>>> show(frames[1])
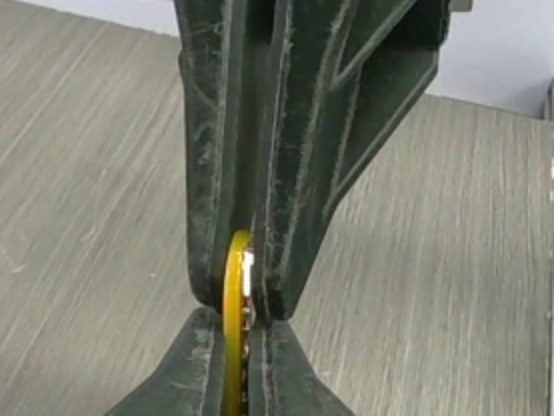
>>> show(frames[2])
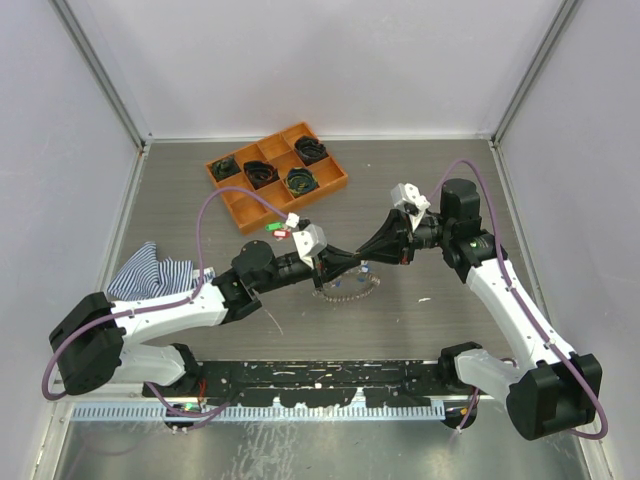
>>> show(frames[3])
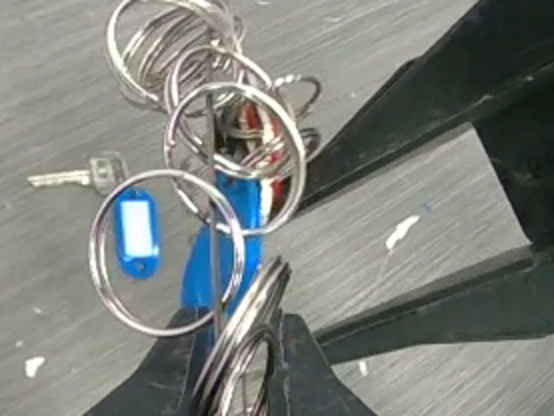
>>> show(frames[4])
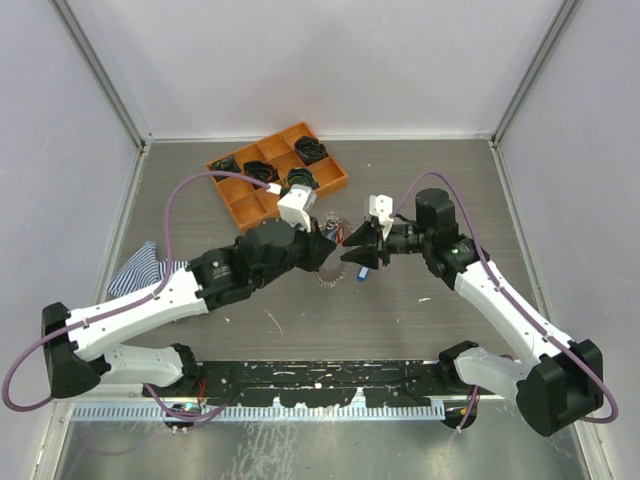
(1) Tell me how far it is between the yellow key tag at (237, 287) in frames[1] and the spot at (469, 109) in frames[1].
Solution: The direct distance between the yellow key tag at (237, 287) in frames[1] and the spot at (469, 109) in frames[1] works out to 54.9 centimetres.
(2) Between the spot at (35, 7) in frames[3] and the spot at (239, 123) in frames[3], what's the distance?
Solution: The spot at (35, 7) in frames[3] and the spot at (239, 123) in frames[3] sit about 34.0 centimetres from each other.
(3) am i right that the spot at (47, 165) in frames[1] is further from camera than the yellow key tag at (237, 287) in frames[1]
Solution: Yes
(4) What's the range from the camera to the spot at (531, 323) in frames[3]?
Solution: The z-distance from the camera to the spot at (531, 323) in frames[3] is 16.0 centimetres.
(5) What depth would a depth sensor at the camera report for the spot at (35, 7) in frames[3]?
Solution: The scene depth at the spot at (35, 7) in frames[3] is 43.5 centimetres.
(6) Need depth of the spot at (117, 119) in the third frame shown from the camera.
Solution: Looking through the camera, the spot at (117, 119) in the third frame shown is about 43.6 centimetres away.
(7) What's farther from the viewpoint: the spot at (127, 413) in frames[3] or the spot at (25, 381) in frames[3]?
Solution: For the spot at (127, 413) in frames[3] versus the spot at (25, 381) in frames[3], the deeper object is the spot at (25, 381) in frames[3].
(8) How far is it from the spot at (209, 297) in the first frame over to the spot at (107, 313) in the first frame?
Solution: The distance of the spot at (209, 297) in the first frame from the spot at (107, 313) in the first frame is about 34.2 centimetres.
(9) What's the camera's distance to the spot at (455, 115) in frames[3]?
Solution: The spot at (455, 115) in frames[3] sits 16.1 centimetres from the camera.
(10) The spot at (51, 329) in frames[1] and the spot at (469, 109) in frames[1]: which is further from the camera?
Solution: Out of the spot at (51, 329) in frames[1] and the spot at (469, 109) in frames[1], the one further from the camera is the spot at (469, 109) in frames[1].
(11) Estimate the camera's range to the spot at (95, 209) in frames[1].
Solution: The spot at (95, 209) in frames[1] lies at roughly 51.7 centimetres from the camera.
